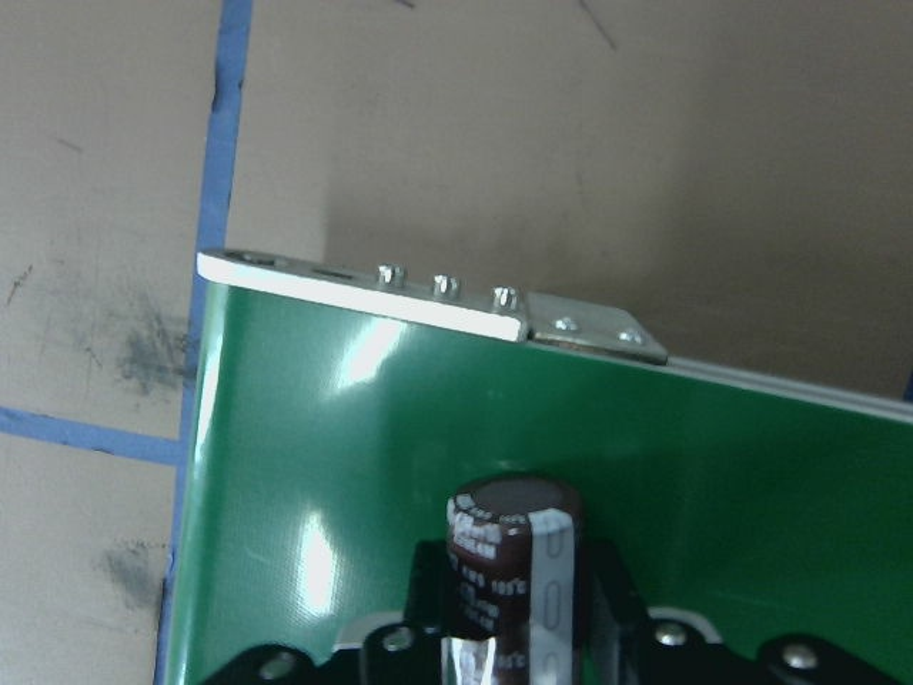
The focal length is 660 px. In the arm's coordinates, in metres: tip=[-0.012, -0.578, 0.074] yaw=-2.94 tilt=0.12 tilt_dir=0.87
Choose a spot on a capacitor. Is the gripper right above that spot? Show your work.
Capacitor: pixel (515, 527)
Where the gripper would land: (511, 581)
Error right in the picture ≈ 0.001 m
Error up in the picture ≈ 0.023 m
Picture right, in the arm's axes = (cos(yaw), sin(yaw)) = (cos(-2.94), sin(-2.94)) = (-0.980, -0.200)
Picture up, in the arm's axes = (-sin(yaw), cos(yaw)) = (0.200, -0.980)
Move = error right * picture right + error up * picture up = 0.001 * (-0.980, -0.200) + 0.023 * (0.200, -0.980) = (0.004, -0.023) m
Goal = tip + move = (-0.012, -0.578) + (0.004, -0.023) = (-0.008, -0.601) m
Distance to move = sqrt(0.004^2 + (-0.023)^2) = 0.023 m
Lined up (within 0.02 m)? 0.023 >= 0.02, so no
